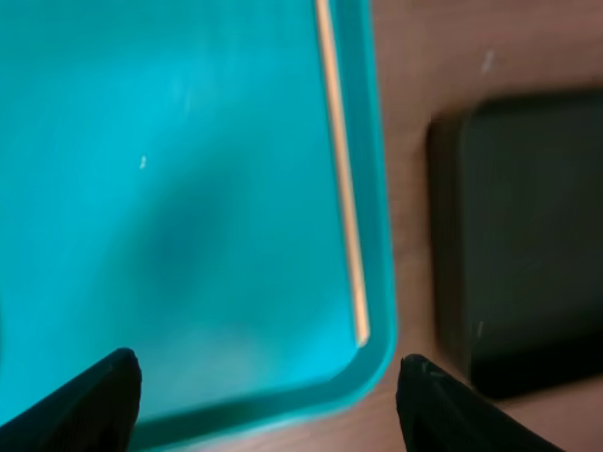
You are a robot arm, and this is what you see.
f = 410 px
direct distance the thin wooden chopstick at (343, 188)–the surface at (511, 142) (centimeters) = 11.7
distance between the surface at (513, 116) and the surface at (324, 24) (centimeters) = 13.5
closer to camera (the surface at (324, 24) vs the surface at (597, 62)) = surface at (324, 24)
